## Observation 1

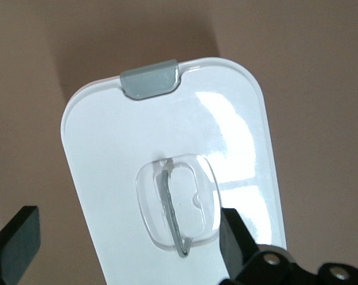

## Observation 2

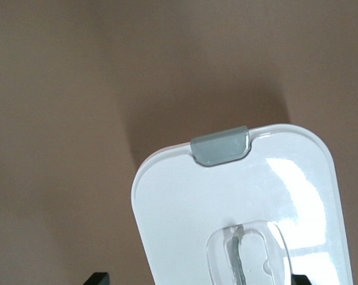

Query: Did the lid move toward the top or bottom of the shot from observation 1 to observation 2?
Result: bottom
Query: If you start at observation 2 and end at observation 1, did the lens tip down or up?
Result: down
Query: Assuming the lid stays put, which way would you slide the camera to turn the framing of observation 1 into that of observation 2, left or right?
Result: left
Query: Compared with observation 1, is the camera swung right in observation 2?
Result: no
